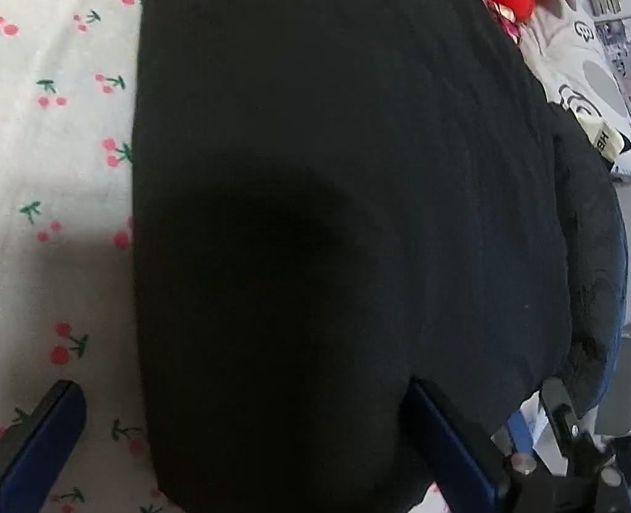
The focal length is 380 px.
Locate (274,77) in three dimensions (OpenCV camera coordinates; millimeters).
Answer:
(-11, -59, 115)

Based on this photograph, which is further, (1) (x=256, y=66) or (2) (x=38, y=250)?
(1) (x=256, y=66)

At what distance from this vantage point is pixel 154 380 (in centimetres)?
9.9

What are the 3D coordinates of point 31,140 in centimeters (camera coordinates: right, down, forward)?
(-7.9, -3.5, 8.2)

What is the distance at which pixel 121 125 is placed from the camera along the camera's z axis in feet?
0.341

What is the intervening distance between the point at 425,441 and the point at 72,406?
9.9 cm

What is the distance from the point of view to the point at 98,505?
0.277 feet

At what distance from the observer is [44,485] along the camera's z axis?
2.41 inches

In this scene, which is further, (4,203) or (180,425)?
(180,425)

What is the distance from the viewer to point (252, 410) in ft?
0.304

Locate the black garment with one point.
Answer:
(318, 199)

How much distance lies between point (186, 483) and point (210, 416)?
2.8cm

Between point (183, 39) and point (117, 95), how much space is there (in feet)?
0.100

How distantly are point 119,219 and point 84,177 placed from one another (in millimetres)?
17

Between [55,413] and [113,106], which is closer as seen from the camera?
[55,413]

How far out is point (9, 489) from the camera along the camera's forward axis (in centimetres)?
4.7

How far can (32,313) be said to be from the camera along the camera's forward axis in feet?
0.262

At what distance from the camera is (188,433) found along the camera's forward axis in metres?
0.095
